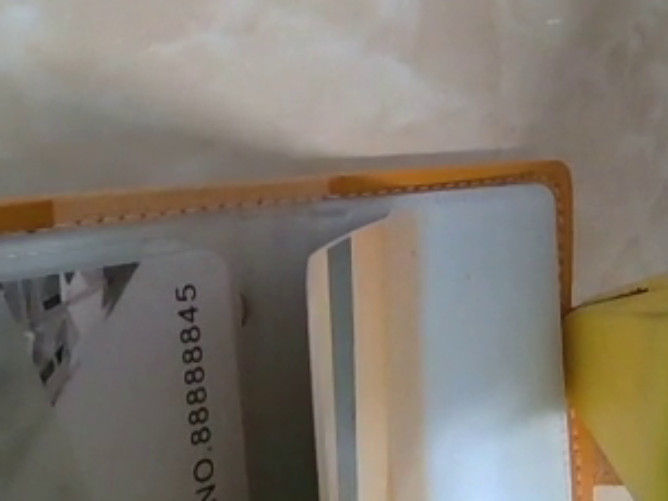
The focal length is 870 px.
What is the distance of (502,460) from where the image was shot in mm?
143

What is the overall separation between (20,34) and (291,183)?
40mm

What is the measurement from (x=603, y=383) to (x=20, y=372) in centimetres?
9.5

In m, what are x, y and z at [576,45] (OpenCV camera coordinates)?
(0.046, -0.039, 0.166)

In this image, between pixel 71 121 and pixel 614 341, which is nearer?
pixel 71 121

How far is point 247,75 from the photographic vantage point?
11.4 centimetres

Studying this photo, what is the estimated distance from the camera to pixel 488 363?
0.14 metres

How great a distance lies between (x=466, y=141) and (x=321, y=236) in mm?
40

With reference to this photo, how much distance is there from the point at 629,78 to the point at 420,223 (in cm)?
7.7

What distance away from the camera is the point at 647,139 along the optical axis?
0.605 ft

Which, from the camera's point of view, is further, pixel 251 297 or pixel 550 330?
pixel 550 330

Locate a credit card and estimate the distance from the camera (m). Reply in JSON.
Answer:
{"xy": [335, 398], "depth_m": 0.109}

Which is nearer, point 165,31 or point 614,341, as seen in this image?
point 165,31

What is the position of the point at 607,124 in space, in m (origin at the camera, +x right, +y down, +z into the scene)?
(0.055, -0.025, 0.174)

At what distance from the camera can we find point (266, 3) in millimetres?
116

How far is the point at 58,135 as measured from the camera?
9.7cm

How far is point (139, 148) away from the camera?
0.341 ft

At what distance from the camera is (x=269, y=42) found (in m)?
0.12
